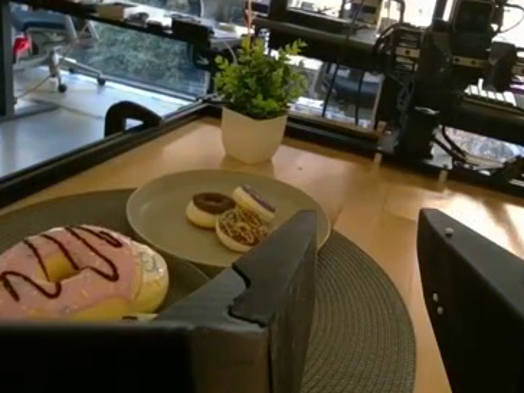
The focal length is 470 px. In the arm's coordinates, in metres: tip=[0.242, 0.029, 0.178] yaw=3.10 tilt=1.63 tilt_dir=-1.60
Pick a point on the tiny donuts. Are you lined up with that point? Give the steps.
Tiny donuts: pixel (229, 218)
Going straight down, the gripper lands: below the image
Offset right in the image ≈ -0.072 m
Offset up in the image ≈ 0.302 m
Image right, in the arm's axes = (cos(yaw), sin(yaw)) = (cos(3.10), sin(3.10)) = (-0.999, 0.042)
Image up, in the arm's axes = (-sin(yaw), cos(yaw)) = (-0.042, -0.999)
Move = offset right · image right + offset up · image up = -0.072 · (-0.999, 0.042) + 0.302 · (-0.042, -0.999) = (0.059, -0.305) m
Goal = tip + move = (0.242, 0.029) + (0.059, -0.305) = (0.301, -0.276) m
Length of the move = √(0.059² + (-0.305)²) = 0.311 m
Lined up (within 0.02 m)? 0.311 ≥ 0.02, so no
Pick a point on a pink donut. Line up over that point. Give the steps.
Pink donut: pixel (77, 269)
Going straight down, the gripper lands: below the image
Offset right in the image ≈ -0.127 m
Offset up in the image ≈ 0.128 m
Image right, in the arm's axes = (cos(yaw), sin(yaw)) = (cos(3.10), sin(3.10)) = (-0.999, 0.042)
Image up, in the arm's axes = (-sin(yaw), cos(yaw)) = (-0.042, -0.999)
Move = offset right · image right + offset up · image up = -0.127 · (-0.999, 0.042) + 0.128 · (-0.042, -0.999) = (0.121, -0.133) m
Goal = tip + move = (0.242, 0.029) + (0.121, -0.133) = (0.363, -0.104) m
Length of the move = √(0.121² + (-0.133)²) = 0.180 m
Lined up before moving (within 0.02 m)? 0.180 ≥ 0.02, so no
